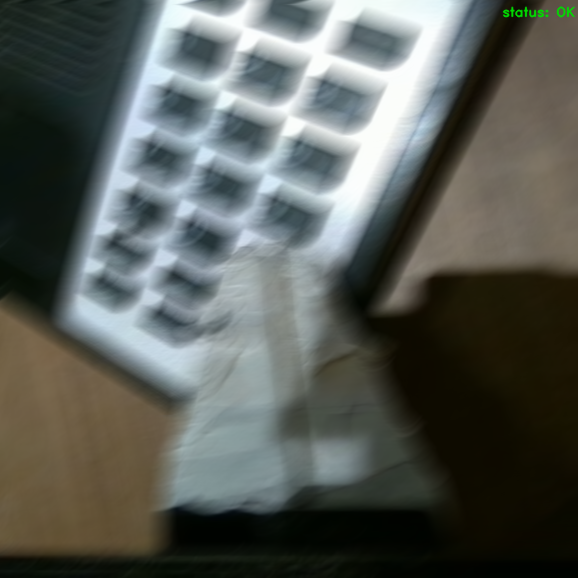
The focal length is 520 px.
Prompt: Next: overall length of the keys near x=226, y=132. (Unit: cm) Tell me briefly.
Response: Somewhere around 1.5 cm.

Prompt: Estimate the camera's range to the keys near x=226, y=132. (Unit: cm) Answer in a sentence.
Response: The depth is 13.5 cm.

